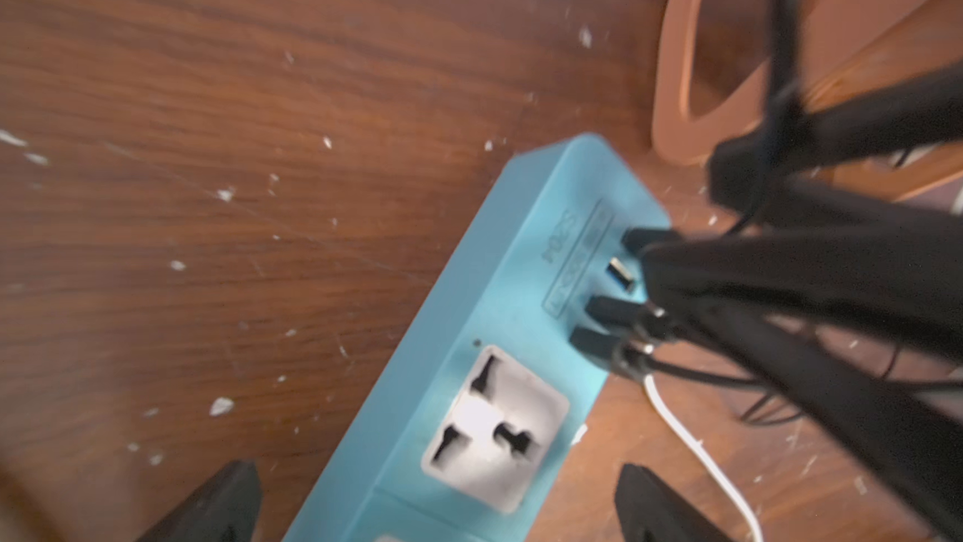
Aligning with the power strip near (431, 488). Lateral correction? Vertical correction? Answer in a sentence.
Pointing the fingers straight at the power strip calls for a shift of 0.0 cm to the left and 0.6 cm down.

